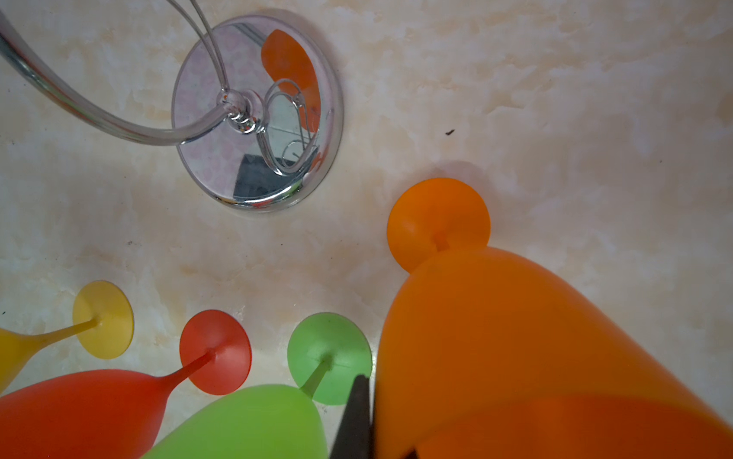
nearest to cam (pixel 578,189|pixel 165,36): pixel 578,189
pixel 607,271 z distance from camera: 8.0 inches
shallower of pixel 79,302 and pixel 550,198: pixel 550,198
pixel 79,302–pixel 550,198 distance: 17.6 inches
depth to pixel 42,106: 11.8 inches
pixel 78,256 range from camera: 11.8 inches
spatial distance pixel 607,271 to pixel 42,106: 20.9 inches
